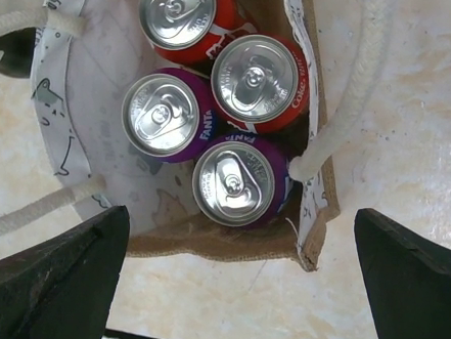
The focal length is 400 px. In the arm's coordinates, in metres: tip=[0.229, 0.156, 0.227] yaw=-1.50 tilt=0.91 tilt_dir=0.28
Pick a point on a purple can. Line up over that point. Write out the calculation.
Purple can: pixel (169, 106)
Spot straight below the gripper: (290, 193)
Error right in the image ≈ -0.076 m
Error up in the image ≈ 0.057 m
Image right, in the arm's axes = (cos(yaw), sin(yaw)) = (cos(-1.50), sin(-1.50)) = (0.071, -0.997)
Image up, in the arm's axes = (-sin(yaw), cos(yaw)) = (0.997, 0.071)
Move = error right × image right + error up × image up = -0.076 × (0.071, -0.997) + 0.057 × (0.997, 0.071) = (0.051, 0.080) m
Target = tip + move = (0.229, 0.156) + (0.051, 0.080) = (0.280, 0.236) m
Length of the move = √(0.051² + 0.080²) = 0.095 m
Lined up before moving (within 0.02 m)? 0.095 ≥ 0.02, so no
